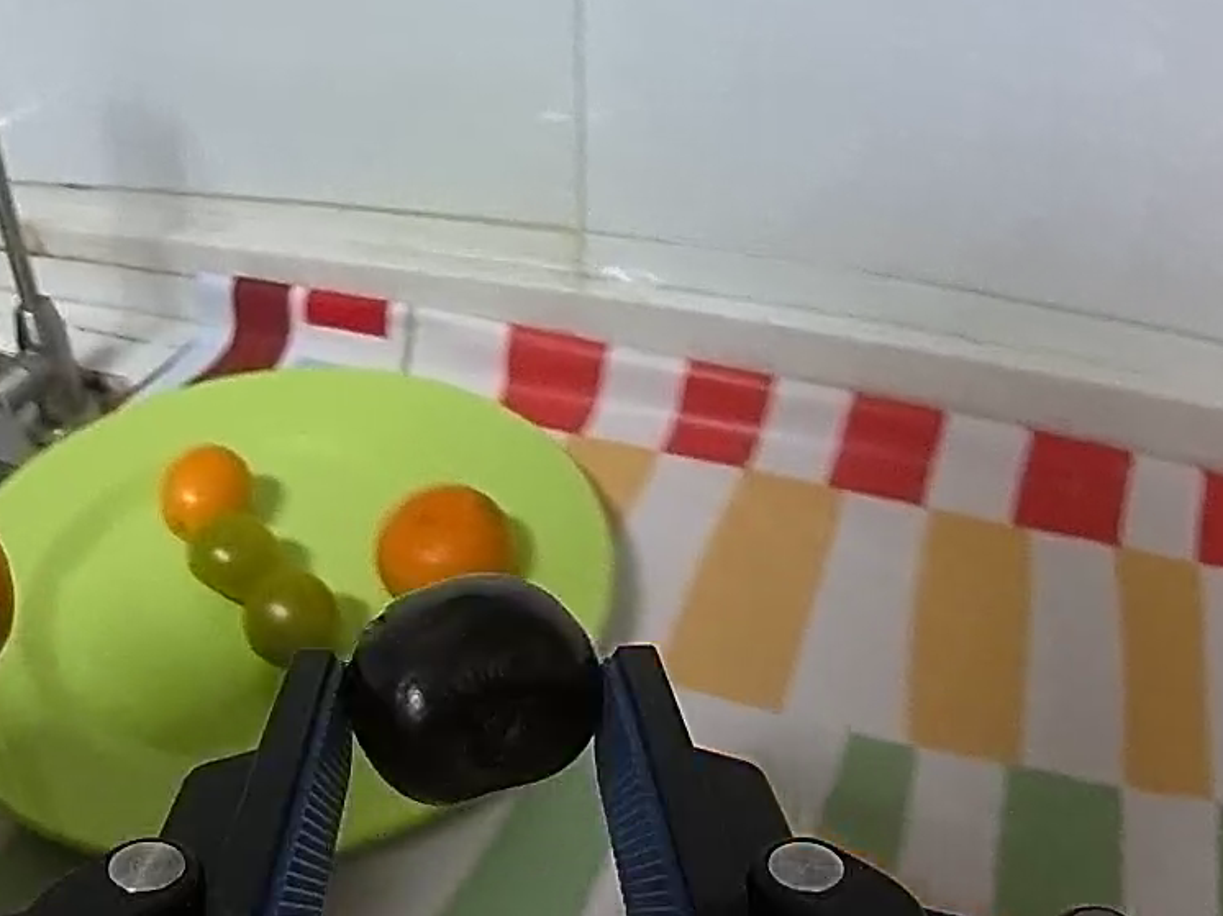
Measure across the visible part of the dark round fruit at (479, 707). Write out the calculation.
Physical size ≈ 2.5 cm
Opposite edges: (438, 584), (506, 786)
Apparent size = √((506 - 438)² + (786 - 584)²) = 213 px
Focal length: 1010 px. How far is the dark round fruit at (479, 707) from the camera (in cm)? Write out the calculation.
Distance from the camera = focal length · physical size / apparent size = 1010 · 2.5 / 213 = 11.9 cm
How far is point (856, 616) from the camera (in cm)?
29.3
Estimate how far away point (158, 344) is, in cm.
46.8
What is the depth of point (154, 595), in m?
0.312
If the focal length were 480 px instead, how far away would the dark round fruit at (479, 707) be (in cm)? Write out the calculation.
Distance from the camera = focal length · physical size / apparent size = 480 · 2.5 / 213 = 5.6 cm
